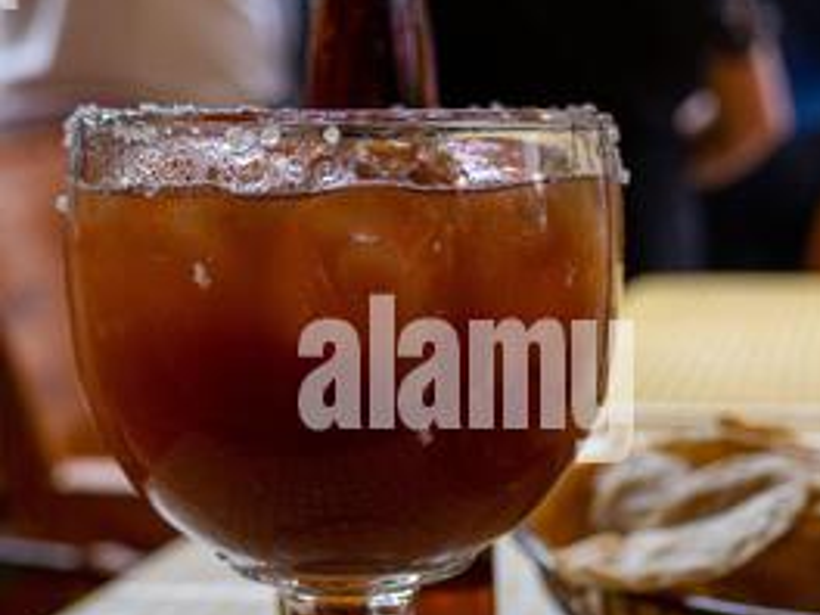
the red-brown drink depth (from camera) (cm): 57.4
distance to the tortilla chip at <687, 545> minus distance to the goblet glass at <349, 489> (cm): 12.0
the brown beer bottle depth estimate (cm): 67.7
